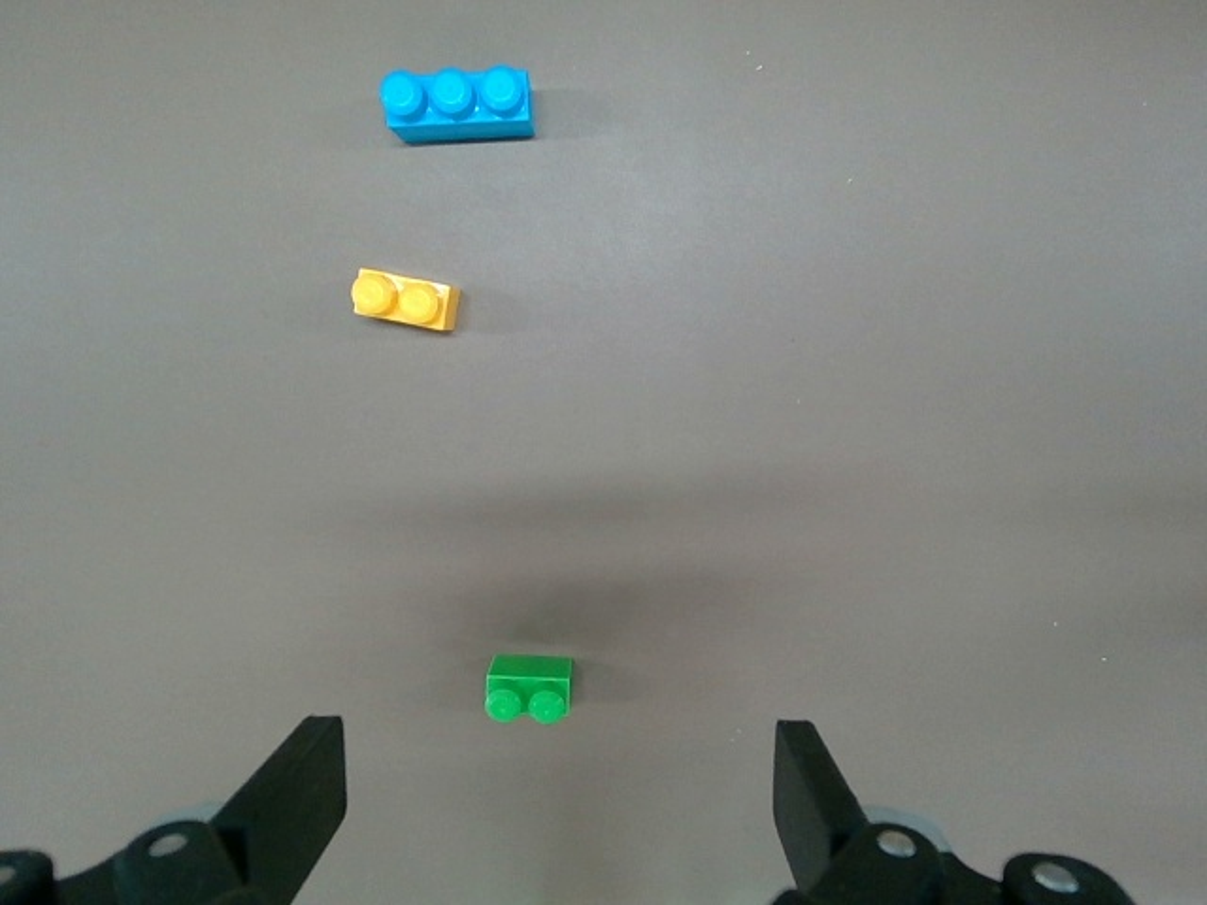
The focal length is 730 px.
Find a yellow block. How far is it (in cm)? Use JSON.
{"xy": [387, 296], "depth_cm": 48.0}
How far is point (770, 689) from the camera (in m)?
0.59
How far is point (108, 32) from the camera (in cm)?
49.8
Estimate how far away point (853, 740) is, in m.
0.60
